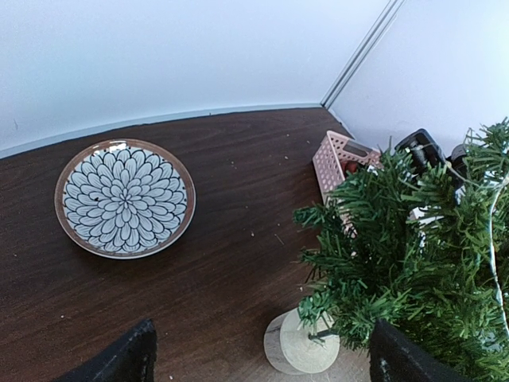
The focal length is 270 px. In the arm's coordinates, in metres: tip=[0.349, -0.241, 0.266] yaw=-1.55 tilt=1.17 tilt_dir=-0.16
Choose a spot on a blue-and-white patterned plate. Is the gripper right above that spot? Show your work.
Blue-and-white patterned plate: pixel (124, 192)
Going straight down, the gripper lands at: (183, 368)
Gap right in the image ~ -0.130 m
Gap up in the image ~ 0.225 m
Image right, in the arm's axes = (cos(yaw), sin(yaw)) = (cos(-1.55), sin(-1.55)) = (0.021, -1.000)
Image up, in the arm's axes = (-sin(yaw), cos(yaw)) = (1.000, 0.021)
Move = gap right * image right + gap up * image up = -0.130 * (0.021, -1.000) + 0.225 * (1.000, 0.021) = (0.222, 0.135) m
Goal = tip + move = (0.349, -0.241) + (0.222, 0.135) = (0.571, -0.106) m
Distance to move = sqrt(0.222**2 + 0.135**2) = 0.260 m
Lined up (within 0.02 m)? 0.260 >= 0.02, so no
